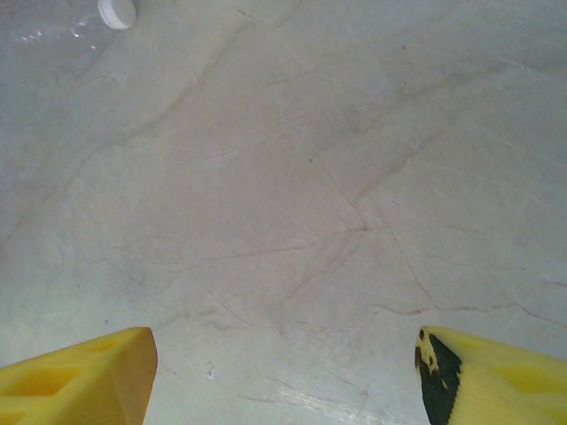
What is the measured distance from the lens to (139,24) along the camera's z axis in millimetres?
349

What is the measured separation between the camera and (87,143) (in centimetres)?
37.8

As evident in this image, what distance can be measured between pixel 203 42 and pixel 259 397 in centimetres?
28.4

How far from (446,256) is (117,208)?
0.294 meters

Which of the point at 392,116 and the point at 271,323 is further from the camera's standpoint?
the point at 271,323

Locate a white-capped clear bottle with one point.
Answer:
(111, 13)

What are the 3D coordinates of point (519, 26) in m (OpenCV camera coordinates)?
(0.122, -0.095, 0.175)

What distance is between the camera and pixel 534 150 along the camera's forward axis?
0.167 m

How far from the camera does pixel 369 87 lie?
0.704 ft

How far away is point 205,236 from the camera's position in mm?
275

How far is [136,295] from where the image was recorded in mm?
313

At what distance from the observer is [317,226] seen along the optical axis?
0.225 metres

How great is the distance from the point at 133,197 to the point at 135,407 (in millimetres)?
273

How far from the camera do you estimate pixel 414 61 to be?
0.661 feet

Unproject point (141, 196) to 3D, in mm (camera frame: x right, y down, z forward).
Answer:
(-128, -16, 322)

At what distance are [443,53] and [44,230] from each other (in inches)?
17.49

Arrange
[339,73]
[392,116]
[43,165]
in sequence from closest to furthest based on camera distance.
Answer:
[392,116]
[339,73]
[43,165]

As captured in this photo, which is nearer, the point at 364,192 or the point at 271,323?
the point at 364,192
